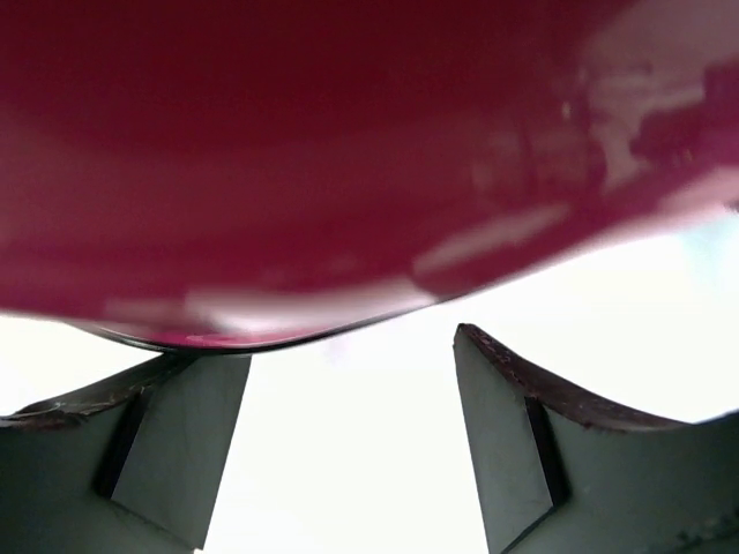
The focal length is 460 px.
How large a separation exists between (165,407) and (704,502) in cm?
8.7

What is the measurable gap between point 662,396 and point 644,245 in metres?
0.102

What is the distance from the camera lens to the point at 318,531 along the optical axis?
0.771 ft

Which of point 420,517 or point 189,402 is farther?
point 420,517

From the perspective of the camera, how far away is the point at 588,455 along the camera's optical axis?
0.058 m

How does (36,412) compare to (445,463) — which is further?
(445,463)

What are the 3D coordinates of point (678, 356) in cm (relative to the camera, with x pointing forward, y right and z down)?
(30.6, 21.0, 5.1)

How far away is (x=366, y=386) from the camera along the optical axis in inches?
9.65

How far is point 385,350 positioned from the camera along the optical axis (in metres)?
0.249

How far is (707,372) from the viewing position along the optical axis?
31.2 cm

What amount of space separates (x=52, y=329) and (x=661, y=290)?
0.357 metres

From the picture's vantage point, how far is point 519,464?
85mm

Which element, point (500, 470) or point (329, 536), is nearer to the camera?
point (500, 470)

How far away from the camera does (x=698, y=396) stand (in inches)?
12.15

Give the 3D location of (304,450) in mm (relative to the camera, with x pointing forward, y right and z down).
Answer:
(235, -34, 88)

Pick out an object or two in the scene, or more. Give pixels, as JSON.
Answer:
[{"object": "pink shell", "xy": [346, 150]}]

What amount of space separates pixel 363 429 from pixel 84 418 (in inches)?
7.50

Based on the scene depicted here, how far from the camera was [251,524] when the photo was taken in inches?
8.91
